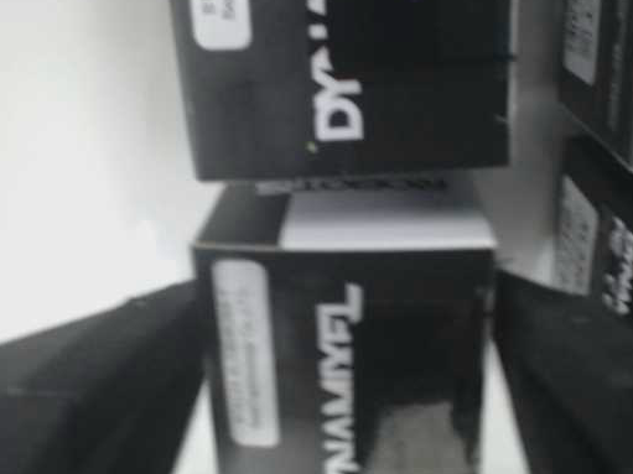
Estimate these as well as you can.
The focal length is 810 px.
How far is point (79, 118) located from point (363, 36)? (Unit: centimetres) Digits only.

8.7

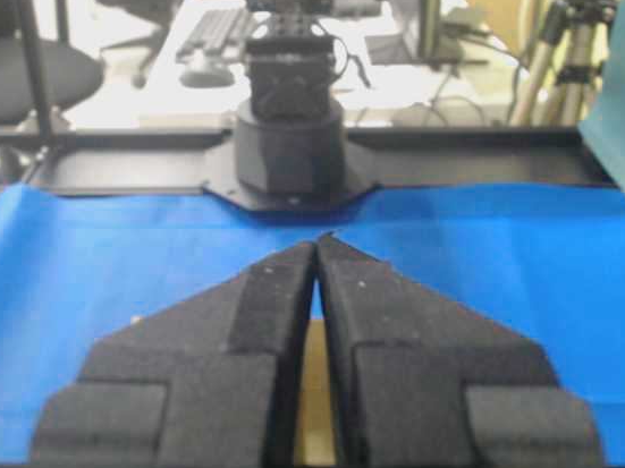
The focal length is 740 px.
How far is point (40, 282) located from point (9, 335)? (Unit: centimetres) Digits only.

5.8

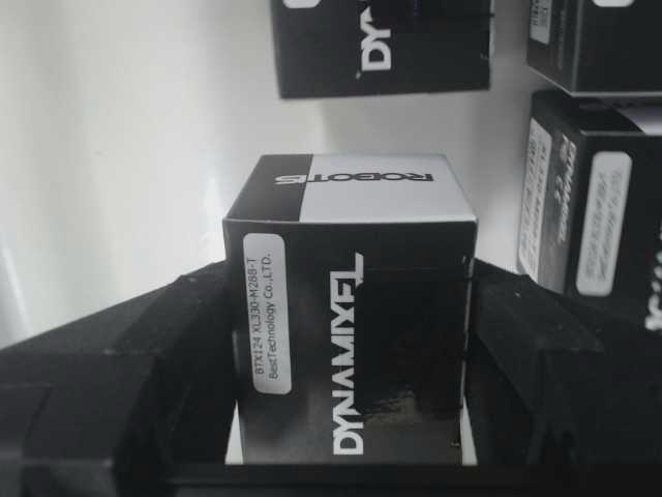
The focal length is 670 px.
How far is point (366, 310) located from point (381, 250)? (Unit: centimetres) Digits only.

1.3

